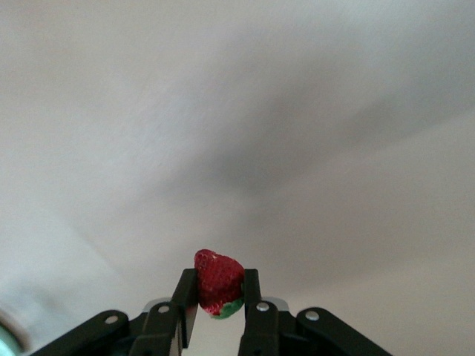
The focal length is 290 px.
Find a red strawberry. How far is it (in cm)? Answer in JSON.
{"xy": [220, 272], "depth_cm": 15.1}
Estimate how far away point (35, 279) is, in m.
0.496
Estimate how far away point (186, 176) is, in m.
0.312
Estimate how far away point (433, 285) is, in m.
0.295
